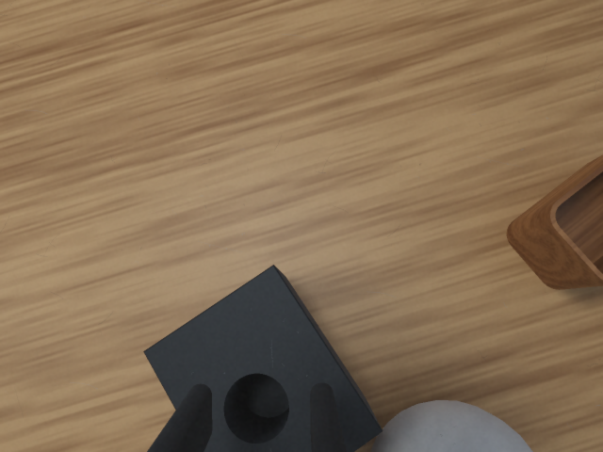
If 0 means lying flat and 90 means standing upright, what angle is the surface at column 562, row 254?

about 90 degrees

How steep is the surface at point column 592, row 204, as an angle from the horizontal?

about 0 degrees

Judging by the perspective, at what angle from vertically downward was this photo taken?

about 12 degrees

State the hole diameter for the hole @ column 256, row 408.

about 22 millimetres

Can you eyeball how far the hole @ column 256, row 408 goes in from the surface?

about 34 millimetres

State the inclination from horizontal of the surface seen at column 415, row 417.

about 79 degrees

